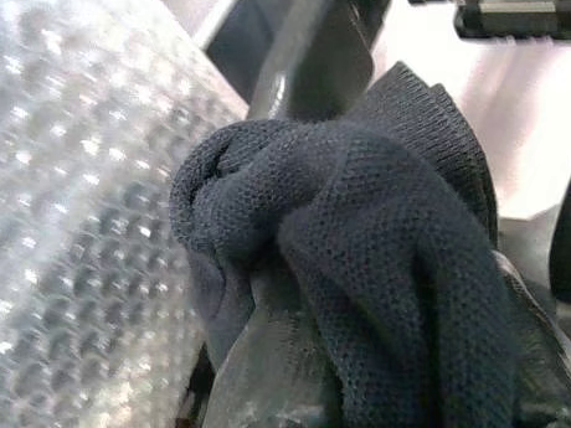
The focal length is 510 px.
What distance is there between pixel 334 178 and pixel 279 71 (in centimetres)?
6.4

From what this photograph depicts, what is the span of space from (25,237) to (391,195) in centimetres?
10.2

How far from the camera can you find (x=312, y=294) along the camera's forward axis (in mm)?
60

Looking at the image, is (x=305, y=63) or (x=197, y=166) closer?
(x=197, y=166)

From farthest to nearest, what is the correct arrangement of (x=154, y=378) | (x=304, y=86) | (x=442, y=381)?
1. (x=154, y=378)
2. (x=304, y=86)
3. (x=442, y=381)

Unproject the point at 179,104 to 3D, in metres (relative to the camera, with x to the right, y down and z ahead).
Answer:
(-0.033, -0.034, 0.162)

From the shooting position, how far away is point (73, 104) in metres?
0.127

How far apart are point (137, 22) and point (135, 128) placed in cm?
3.0

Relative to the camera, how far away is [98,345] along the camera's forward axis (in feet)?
0.516

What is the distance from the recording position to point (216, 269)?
8.9cm

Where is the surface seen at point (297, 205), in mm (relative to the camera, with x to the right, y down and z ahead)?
(2, -1, 68)

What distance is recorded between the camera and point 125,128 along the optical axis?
0.144m

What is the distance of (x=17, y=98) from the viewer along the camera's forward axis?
0.379ft

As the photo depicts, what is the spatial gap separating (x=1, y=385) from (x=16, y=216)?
0.046 meters

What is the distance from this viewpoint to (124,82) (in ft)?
0.461

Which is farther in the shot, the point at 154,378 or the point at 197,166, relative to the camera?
the point at 154,378

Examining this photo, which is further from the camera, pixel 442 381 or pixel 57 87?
pixel 57 87

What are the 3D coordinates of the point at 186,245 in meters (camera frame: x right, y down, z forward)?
(-0.017, 0.005, 0.091)

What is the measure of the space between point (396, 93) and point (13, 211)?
92mm

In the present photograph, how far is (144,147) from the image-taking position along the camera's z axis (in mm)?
151

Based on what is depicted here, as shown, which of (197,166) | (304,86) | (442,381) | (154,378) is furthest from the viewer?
(154,378)

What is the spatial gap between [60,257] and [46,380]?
0.121ft

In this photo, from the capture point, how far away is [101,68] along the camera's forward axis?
13.3 cm
